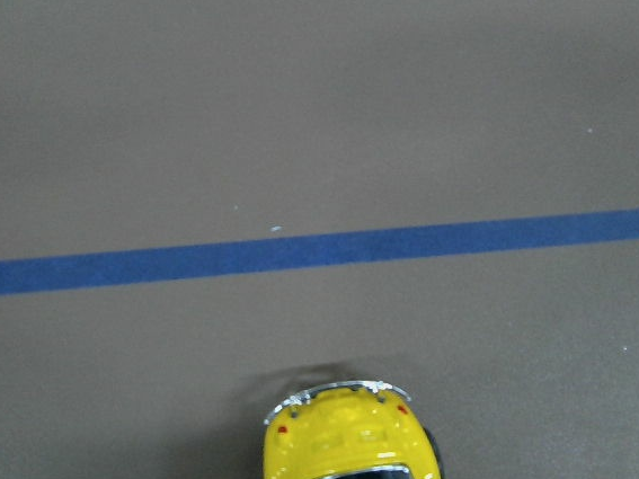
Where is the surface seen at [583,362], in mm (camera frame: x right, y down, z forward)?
(84, 39, 166)

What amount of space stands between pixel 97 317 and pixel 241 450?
2.29 inches

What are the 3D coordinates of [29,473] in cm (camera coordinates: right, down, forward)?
(-8.2, 6.7, 14.5)

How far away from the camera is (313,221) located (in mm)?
166

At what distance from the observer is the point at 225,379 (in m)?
0.154

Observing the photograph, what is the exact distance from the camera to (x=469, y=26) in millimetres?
182

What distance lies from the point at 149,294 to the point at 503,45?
0.476 feet

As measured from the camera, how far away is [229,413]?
0.152m

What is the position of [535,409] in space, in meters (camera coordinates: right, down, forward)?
(0.067, 0.053, 0.161)

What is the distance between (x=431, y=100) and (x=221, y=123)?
7.0 centimetres

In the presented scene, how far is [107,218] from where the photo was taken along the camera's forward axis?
0.159 meters

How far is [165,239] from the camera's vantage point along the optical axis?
0.525ft

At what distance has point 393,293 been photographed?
0.163 meters

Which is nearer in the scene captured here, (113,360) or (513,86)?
(113,360)

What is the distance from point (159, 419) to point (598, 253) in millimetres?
149

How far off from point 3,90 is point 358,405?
145mm

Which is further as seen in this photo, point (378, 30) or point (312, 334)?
point (378, 30)

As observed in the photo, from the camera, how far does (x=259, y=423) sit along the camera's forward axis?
0.503 feet

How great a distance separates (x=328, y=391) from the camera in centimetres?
14.5

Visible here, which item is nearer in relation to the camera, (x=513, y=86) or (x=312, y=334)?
(x=312, y=334)

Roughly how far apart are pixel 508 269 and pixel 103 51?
5.86 inches
